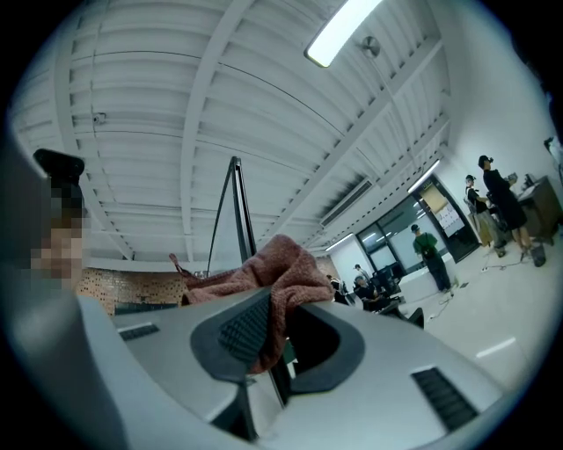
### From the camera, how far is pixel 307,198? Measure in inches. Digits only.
82.4

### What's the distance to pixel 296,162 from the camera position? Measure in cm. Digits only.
168.3

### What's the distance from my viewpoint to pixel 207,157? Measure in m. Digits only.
1.260

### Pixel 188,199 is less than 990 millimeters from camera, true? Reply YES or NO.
NO

